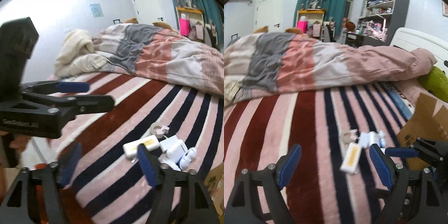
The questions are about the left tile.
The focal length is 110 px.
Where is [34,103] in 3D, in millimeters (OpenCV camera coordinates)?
(-68, -8, 75)

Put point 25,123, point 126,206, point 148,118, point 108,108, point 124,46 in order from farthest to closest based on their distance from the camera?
point 124,46 → point 148,118 → point 126,206 → point 108,108 → point 25,123

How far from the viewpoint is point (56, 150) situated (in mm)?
275

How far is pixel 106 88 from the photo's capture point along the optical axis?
442 millimetres

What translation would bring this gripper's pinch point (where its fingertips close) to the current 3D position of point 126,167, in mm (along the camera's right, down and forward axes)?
(38, 76, 81)

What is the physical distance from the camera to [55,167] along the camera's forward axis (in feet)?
0.221

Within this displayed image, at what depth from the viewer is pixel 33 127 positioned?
0.065 m

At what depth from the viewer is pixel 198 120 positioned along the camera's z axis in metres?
0.239

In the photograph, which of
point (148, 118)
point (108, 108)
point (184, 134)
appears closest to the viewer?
point (108, 108)

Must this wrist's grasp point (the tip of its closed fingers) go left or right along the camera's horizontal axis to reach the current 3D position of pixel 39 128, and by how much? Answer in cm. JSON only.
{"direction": "left", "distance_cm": 5.0}

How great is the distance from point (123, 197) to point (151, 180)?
150 mm

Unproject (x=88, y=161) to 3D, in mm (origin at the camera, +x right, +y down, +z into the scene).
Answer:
(-57, 120, 232)

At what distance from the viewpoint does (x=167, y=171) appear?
0.065 metres

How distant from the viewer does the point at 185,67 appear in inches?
12.35

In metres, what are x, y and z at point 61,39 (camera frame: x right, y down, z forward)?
(-0.893, -1.347, 1.458)

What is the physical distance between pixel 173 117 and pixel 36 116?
0.315m

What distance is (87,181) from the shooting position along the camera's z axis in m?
0.197

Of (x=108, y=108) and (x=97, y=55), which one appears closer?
(x=108, y=108)

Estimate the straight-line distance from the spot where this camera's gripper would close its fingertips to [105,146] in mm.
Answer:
136

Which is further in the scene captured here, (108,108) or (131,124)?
(131,124)

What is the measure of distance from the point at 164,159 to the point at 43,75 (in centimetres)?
212.2

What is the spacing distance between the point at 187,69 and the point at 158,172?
414 mm

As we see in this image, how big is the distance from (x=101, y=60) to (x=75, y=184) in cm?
60.3

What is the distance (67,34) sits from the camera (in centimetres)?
57.6

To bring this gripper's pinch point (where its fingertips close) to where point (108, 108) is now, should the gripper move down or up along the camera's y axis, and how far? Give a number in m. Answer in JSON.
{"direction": "up", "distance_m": 0.047}

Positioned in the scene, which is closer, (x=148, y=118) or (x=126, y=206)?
(x=126, y=206)

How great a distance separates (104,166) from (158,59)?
0.450 metres
